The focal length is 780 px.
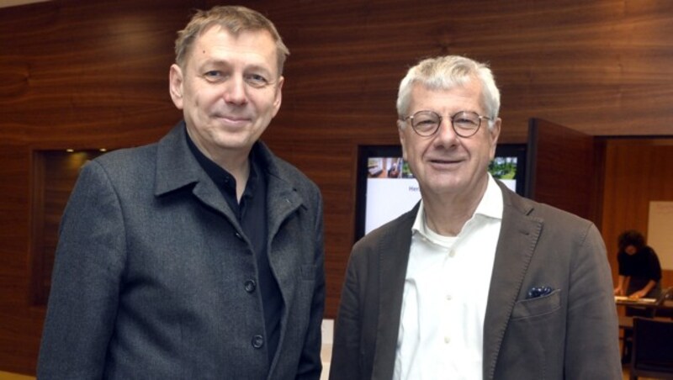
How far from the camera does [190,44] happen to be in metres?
1.76

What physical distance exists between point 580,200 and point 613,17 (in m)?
1.09

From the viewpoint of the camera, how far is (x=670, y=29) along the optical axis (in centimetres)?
435

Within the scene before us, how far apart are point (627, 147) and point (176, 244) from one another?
30.5ft

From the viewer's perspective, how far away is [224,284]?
171cm

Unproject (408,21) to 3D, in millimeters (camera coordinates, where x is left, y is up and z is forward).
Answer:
(-481, 1128, 5207)

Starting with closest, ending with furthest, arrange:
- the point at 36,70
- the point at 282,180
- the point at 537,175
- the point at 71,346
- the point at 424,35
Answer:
the point at 71,346
the point at 282,180
the point at 537,175
the point at 424,35
the point at 36,70

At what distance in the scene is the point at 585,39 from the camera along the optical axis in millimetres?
4594

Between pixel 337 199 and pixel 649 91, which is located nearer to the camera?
pixel 649 91

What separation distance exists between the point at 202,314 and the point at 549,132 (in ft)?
9.40

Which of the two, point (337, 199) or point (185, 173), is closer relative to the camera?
point (185, 173)

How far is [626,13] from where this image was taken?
4504 millimetres

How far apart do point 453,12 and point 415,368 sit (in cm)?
358

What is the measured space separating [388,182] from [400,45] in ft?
3.04

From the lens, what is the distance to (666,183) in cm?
979

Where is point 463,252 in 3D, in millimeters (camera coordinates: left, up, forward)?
(-310, -154, 1907)

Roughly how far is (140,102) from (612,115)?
3621 mm

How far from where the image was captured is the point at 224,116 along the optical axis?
171 centimetres

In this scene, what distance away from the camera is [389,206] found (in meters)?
5.26

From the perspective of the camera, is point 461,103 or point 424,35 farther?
point 424,35

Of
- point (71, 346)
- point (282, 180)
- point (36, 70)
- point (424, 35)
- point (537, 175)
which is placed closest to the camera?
point (71, 346)

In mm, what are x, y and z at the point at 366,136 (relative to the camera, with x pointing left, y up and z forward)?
(-204, 365, 5324)

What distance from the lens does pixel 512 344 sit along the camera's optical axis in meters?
1.78
